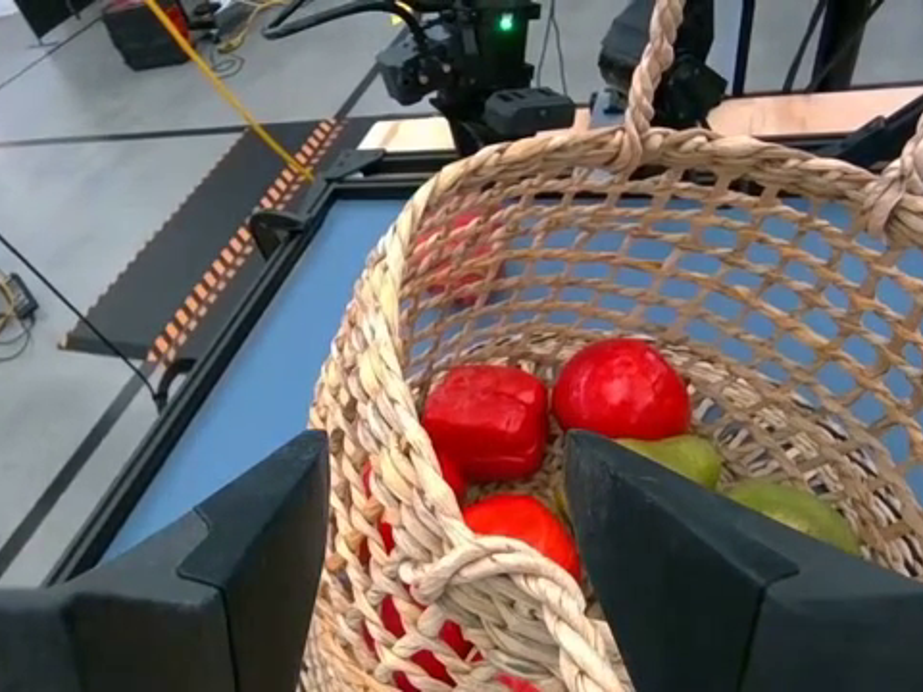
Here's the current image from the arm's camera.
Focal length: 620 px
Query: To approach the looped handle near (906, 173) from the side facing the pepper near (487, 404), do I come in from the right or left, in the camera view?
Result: left
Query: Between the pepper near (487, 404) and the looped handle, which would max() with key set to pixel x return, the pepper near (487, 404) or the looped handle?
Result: the looped handle
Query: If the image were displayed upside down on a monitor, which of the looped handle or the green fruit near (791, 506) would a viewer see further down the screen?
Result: the looped handle
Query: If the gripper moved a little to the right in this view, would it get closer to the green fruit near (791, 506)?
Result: yes
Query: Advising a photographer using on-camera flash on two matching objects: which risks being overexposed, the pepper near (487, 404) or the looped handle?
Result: the looped handle
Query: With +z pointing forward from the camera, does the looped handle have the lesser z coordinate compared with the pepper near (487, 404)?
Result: yes
